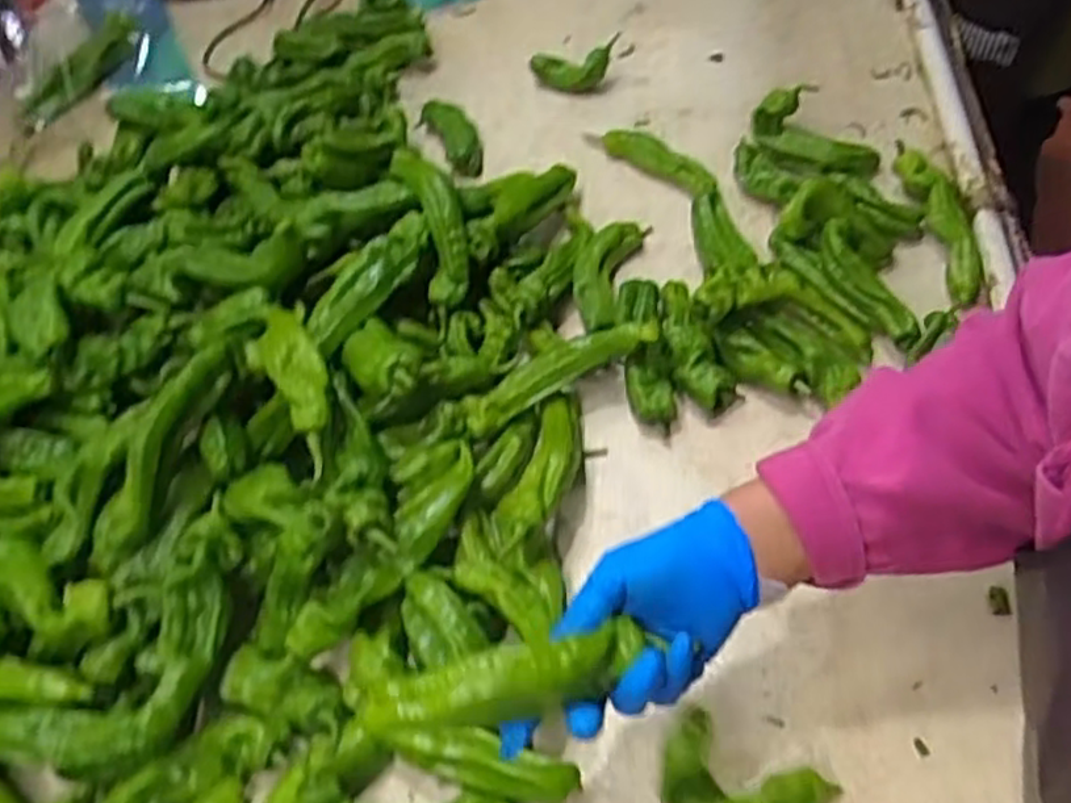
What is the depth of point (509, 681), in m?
0.441
